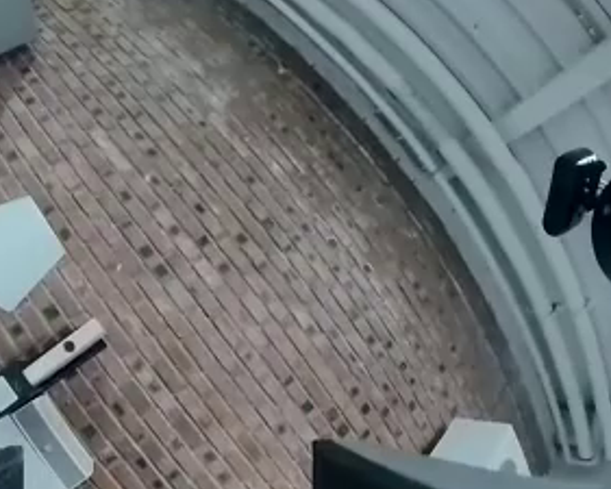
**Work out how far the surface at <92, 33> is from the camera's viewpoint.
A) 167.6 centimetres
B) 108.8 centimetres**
B) 108.8 centimetres

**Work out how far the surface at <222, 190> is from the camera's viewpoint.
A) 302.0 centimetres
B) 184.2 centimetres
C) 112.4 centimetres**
C) 112.4 centimetres

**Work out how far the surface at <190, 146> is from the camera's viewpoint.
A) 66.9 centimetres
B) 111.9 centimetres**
B) 111.9 centimetres

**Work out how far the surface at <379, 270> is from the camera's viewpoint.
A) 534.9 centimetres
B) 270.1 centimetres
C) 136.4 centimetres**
C) 136.4 centimetres

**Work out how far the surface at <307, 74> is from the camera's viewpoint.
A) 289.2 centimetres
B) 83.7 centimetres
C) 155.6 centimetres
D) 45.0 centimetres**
C) 155.6 centimetres

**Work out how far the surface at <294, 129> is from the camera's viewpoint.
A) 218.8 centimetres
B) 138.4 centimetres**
B) 138.4 centimetres

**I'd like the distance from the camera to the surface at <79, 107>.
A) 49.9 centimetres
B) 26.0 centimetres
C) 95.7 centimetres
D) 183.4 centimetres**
C) 95.7 centimetres

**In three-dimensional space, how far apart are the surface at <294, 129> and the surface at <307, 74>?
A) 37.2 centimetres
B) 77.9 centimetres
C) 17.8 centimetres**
A) 37.2 centimetres

